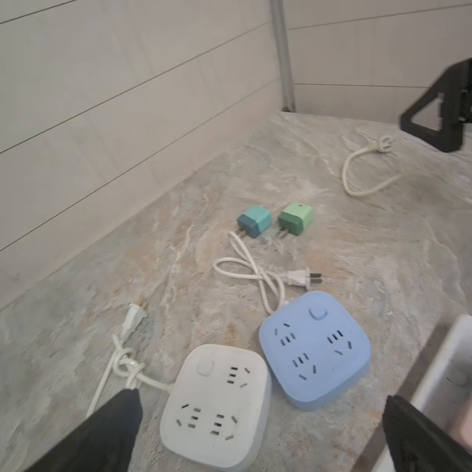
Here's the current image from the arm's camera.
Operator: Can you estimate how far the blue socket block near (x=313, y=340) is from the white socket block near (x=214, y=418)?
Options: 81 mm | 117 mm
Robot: 117 mm
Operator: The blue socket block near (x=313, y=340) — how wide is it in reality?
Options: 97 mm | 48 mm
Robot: 97 mm
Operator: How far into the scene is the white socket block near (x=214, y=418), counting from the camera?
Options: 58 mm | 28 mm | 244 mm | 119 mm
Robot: 244 mm
